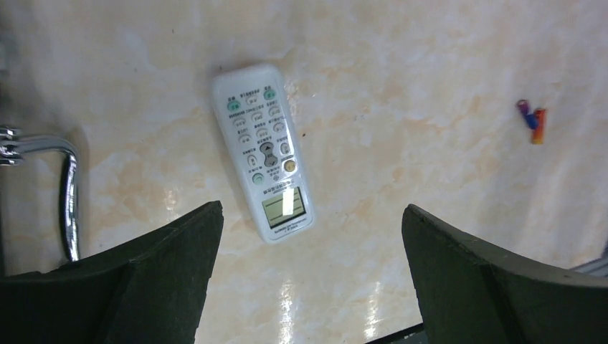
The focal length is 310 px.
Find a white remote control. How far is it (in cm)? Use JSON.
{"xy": [249, 96], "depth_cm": 20.3}
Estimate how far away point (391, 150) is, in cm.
29.1
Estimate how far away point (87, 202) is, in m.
0.199
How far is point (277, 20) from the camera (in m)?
0.215
